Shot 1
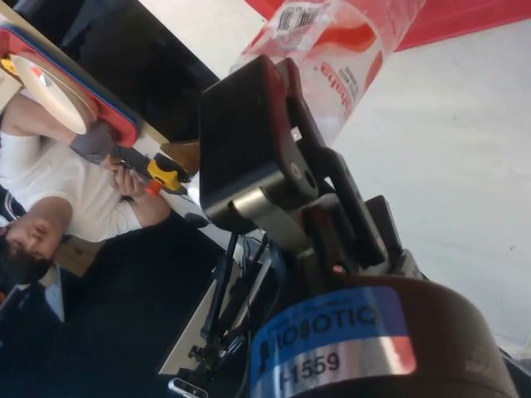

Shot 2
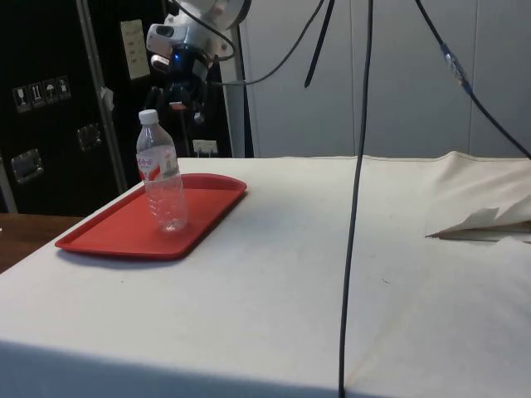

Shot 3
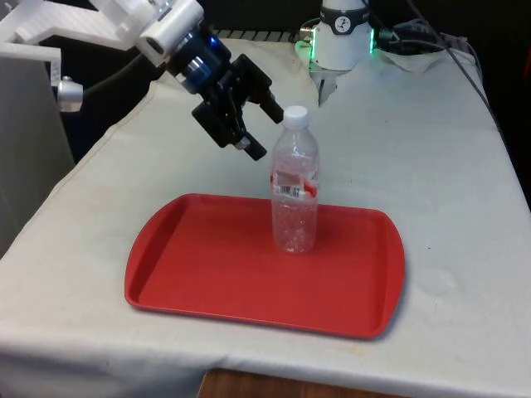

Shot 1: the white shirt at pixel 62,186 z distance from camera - 1.82 meters
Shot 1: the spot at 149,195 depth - 1.80 meters
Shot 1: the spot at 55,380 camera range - 3.08 meters
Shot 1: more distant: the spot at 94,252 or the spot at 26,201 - the spot at 94,252
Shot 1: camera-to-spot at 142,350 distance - 2.82 meters
